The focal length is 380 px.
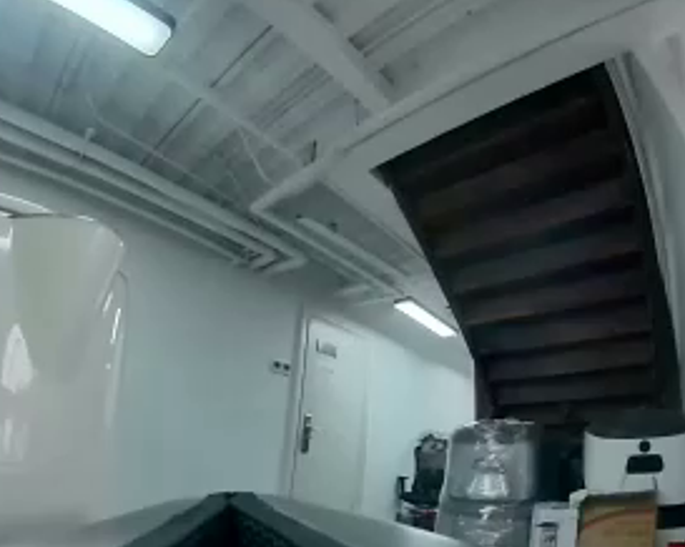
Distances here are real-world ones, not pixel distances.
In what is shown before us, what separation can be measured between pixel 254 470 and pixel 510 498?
183.3 cm

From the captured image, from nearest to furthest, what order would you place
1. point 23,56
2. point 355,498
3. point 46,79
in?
point 23,56 < point 46,79 < point 355,498

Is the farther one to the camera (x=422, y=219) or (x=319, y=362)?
(x=319, y=362)

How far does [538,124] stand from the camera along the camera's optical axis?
1881 millimetres

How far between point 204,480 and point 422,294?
2908 mm

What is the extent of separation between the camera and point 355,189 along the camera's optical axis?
2.37 meters

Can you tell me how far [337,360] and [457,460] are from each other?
6.083ft

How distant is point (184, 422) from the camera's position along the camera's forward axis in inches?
90.27

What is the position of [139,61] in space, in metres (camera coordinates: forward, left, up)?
(1.679, 0.983, 1.152)

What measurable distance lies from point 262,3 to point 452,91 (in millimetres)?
900

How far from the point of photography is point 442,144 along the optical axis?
85.71 inches

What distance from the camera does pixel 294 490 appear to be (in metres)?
2.94

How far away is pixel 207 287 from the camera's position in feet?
8.98

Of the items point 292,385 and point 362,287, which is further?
point 362,287

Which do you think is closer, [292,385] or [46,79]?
[46,79]

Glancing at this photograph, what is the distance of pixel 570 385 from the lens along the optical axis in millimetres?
2694

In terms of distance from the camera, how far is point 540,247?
2.35 meters

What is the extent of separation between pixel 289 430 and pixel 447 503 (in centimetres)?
150.2

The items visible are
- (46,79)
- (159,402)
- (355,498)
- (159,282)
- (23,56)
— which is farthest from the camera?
(355,498)

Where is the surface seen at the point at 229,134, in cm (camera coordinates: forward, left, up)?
(221.8, 65.6, 87.3)

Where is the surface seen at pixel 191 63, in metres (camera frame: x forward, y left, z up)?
(1.744, 0.709, 1.105)

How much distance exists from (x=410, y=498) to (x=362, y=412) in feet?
4.98

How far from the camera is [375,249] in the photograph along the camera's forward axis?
3470 millimetres
